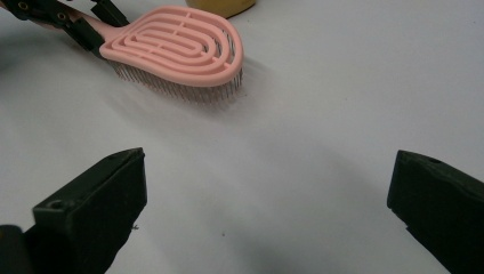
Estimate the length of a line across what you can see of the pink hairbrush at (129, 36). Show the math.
Physical size ≈ 16.1 cm
Endpoints: (47, 13), (241, 69)
Size in the image = √((241 − 47)² + (69 − 13)²) = 202 px
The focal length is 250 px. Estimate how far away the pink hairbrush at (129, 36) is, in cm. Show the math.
Distance from the camera = focal length × physical size ÷ size in the image = 250 × 16.1 ÷ 202 = 19.9 cm
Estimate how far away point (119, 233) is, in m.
0.071
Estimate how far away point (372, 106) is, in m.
0.179
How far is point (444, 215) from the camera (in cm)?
6.9
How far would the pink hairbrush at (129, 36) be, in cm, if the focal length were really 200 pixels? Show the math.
Distance from the camera = focal length × physical size ÷ size in the image = 200 × 16.1 ÷ 202 = 15.9 cm
